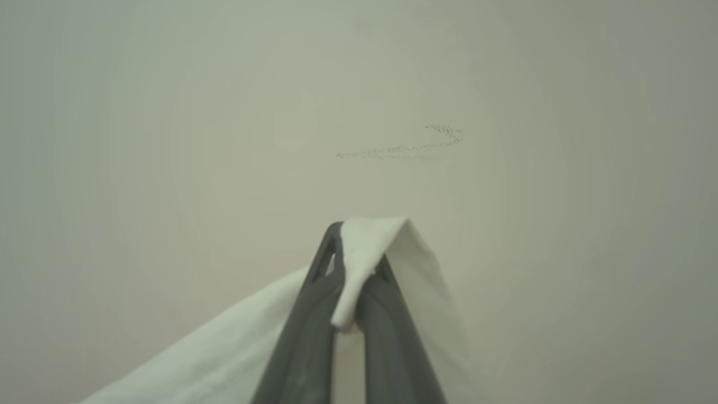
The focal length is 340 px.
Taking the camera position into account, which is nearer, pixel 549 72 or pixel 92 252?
pixel 549 72

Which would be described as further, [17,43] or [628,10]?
[17,43]

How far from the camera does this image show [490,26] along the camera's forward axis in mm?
340

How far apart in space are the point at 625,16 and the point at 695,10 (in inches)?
2.61

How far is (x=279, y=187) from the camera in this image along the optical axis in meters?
0.369

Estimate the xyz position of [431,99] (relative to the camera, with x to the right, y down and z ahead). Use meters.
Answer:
(0.075, -0.105, 0.349)

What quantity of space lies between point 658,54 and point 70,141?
2.030 ft

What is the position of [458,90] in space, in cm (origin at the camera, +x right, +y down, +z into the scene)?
(10.1, -11.3, 34.6)

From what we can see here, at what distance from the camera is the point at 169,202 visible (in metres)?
0.374

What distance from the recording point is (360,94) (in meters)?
0.354

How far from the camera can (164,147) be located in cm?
36.8

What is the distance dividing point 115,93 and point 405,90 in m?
0.308

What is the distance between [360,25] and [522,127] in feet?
0.648

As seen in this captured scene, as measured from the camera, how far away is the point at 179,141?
366 mm

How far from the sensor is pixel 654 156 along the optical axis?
0.333 meters

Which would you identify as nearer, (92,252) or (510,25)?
(510,25)

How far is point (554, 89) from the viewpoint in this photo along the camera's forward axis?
0.340m

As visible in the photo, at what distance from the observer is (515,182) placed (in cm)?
37.1

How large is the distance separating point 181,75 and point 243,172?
11.9cm

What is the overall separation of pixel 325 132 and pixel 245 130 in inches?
3.34

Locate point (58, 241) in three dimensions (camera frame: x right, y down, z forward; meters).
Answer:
(-0.355, 0.046, 0.391)
